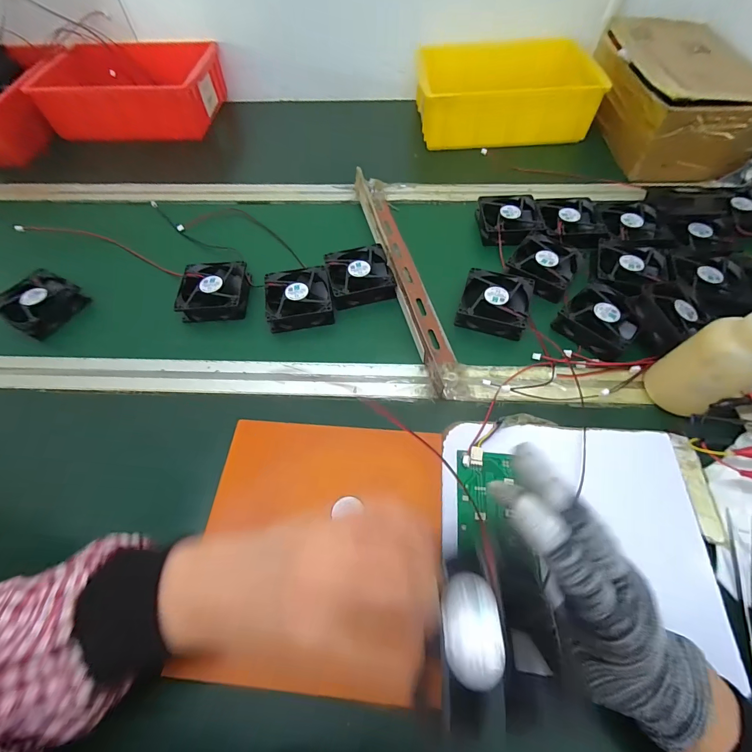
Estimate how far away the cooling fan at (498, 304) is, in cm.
44.2
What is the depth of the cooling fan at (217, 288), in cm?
46.9
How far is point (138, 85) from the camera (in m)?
0.65
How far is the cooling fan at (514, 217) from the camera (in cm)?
52.1
